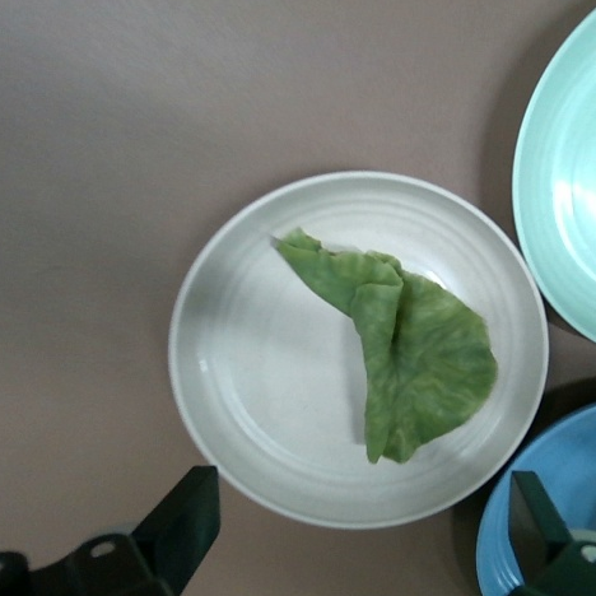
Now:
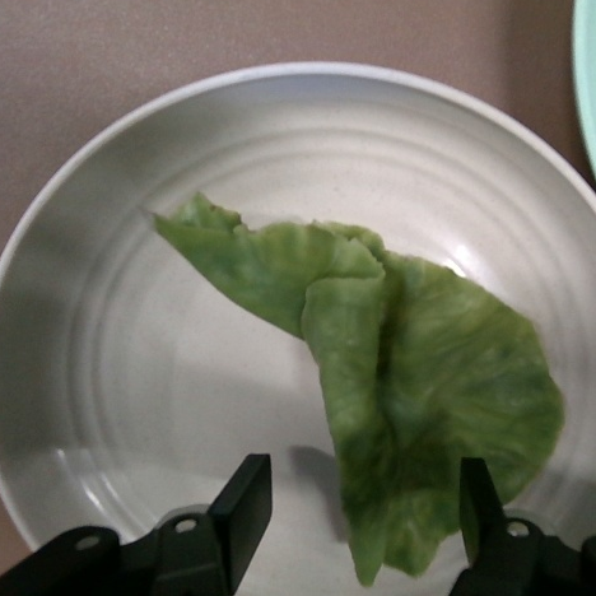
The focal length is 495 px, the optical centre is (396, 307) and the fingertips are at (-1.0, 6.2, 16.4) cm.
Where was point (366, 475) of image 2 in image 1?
[381, 395]
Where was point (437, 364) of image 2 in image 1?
[426, 337]
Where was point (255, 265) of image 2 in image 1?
[329, 272]
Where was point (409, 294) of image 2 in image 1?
[414, 296]
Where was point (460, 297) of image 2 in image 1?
[442, 300]
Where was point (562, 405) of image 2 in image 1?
[496, 368]
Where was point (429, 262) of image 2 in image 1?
[427, 279]
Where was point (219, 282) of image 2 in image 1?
[306, 279]
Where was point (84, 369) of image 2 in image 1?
[220, 322]
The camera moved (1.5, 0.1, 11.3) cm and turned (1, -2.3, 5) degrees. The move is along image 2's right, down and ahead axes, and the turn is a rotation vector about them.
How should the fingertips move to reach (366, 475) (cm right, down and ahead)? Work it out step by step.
In image 1: (381, 395)
Lens distortion: small
With the camera's turn undone = (381, 395) rotated by (-1, 2.3, -5) degrees = (409, 404)
Parallax in y = 404 - 475 = -71 px
Pixels from centre = 404 - 307 = 97 px
Depth = (focal length · move down - pixels from centre · move ahead) / parallax = (495 · 0.1 - 97 · 11.3) / (-71) = (49.5 - 1096.1) / (-71) = -1046.6 / (-71) = 14.7 cm
Right of the camera = (x - centre x) · depth / focal length = (366 - 396) · 14.7 / 495 = -0.9 cm
Down from the camera = (y - centre y) · depth / focal length = (475 - 307) · 14.7 / 495 = 5.0 cm
From the fingertips = (right, down, depth) - fingertips = (-0.9, 5.0, 14.7) - (-1.0, 6.2, 16.4) = (0.1, -1.2, -1.7) cm
Is that point where the fingertips would close? maybe
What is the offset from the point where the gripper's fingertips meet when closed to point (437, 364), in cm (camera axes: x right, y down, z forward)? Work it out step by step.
In image 1: (426, 337)
Lens distortion: small
With the camera's turn undone = (426, 337) rotated by (-1, 2.3, -5) degrees = (449, 342)
Parallax in y = 342 - 364 = -22 px
Pixels from centre = 342 - 307 = 35 px
Depth = (focal length · move down - pixels from centre · move ahead) / parallax = (495 · 0.1 - 35 · 11.3) / (-22) = (49.5 - 395.5) / (-22) = -346 / (-22) = 15.7 cm
Right of the camera = (x - centre x) · depth / focal length = (437 - 396) · 15.7 / 495 = 1.3 cm
Down from the camera = (y - centre y) · depth / focal length = (364 - 307) · 15.7 / 495 = 1.8 cm
From the fingertips = (right, down, depth) - fingertips = (1.3, 1.8, 15.7) - (-1.0, 6.2, 16.4) = (2.3, -4.4, -0.7) cm
Is that point where the fingertips would close? no
